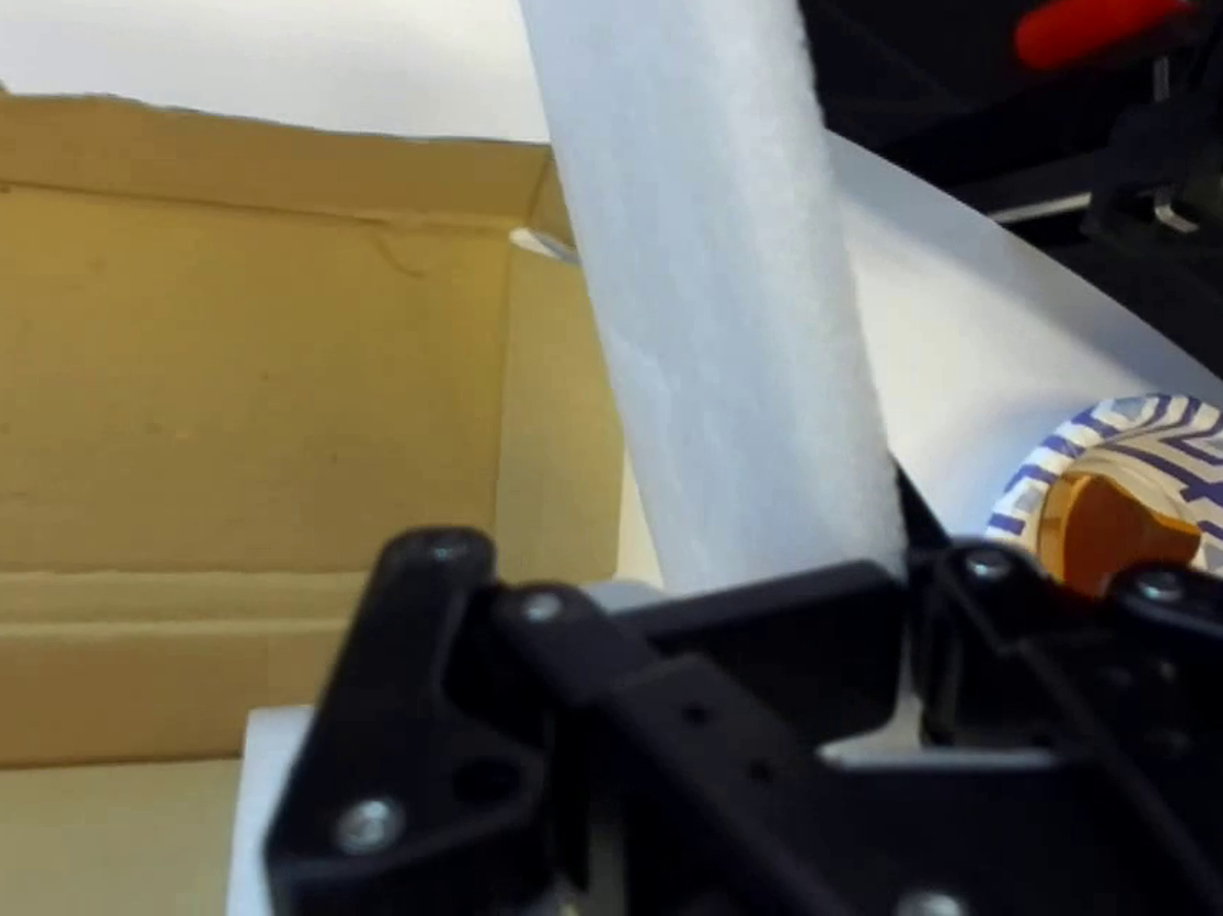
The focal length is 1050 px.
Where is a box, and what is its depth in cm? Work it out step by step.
Position in the image: (164, 347)
Edge pixels: (181, 112), (181, 757)
Size in pixels = 757 - 112 = 645 px
True size ≈ 18.9 cm
Depth = focal length · true size / size in pixels = 1050 · 18.9 / 645 = 30.8 cm
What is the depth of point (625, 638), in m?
0.110
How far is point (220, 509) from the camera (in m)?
0.310
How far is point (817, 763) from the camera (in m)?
0.086
